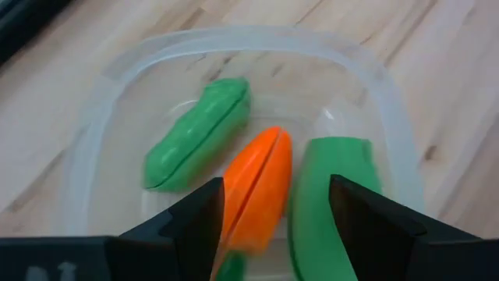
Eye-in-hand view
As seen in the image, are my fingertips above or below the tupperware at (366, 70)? below
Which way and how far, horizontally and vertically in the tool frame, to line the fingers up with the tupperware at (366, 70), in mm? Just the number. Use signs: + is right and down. 73, -43
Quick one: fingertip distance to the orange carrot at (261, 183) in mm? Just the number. 14
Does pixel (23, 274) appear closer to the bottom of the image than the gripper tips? yes
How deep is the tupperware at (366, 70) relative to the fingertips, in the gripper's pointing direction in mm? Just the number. 93
